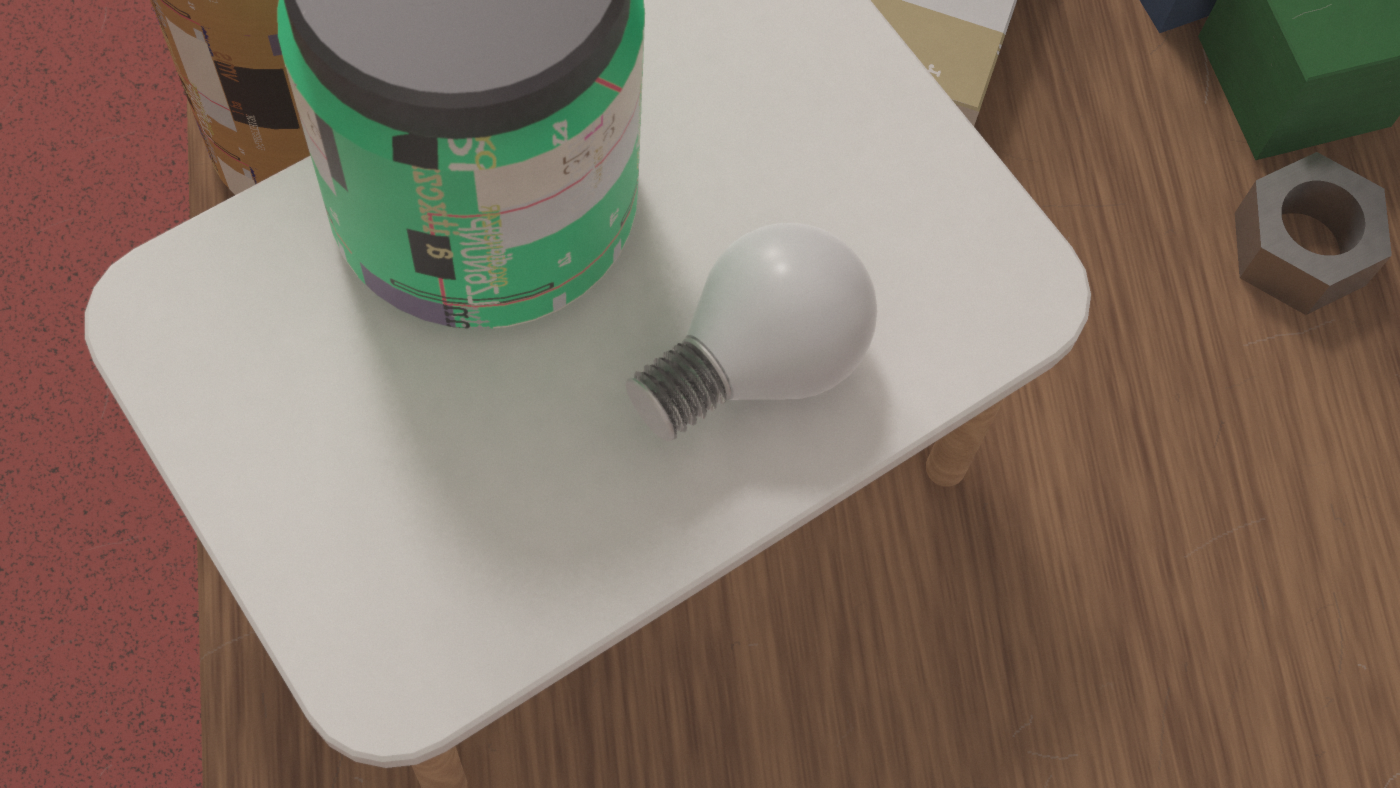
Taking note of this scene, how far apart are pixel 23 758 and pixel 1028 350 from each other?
92.1cm

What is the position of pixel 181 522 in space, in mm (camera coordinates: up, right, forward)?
(-85, -341, 1237)

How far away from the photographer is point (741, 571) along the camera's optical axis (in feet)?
1.712

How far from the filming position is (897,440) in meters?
0.425

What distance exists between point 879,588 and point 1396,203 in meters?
0.207

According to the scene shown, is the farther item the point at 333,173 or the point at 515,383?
the point at 515,383

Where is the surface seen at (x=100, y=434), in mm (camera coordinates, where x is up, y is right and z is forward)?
(-27, -401, 1257)

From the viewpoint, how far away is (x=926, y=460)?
0.537 m

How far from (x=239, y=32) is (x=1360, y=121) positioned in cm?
33.7

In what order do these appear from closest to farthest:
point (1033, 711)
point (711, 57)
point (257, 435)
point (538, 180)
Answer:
1. point (538, 180)
2. point (257, 435)
3. point (711, 57)
4. point (1033, 711)

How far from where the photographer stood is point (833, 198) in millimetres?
449

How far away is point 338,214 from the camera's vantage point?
40.3 cm

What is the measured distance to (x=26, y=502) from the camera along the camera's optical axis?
48.68 inches

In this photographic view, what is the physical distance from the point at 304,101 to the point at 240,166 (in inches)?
6.81

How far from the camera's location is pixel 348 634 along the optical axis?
40.2 cm

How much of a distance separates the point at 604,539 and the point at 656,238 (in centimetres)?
7.5

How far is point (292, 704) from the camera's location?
0.501 metres

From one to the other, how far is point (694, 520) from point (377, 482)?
0.071 meters

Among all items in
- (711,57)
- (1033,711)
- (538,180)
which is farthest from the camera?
(1033,711)

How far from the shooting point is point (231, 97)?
0.491m

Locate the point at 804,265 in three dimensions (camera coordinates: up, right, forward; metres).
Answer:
(0.027, 0.022, 0.398)

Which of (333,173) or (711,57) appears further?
(711,57)
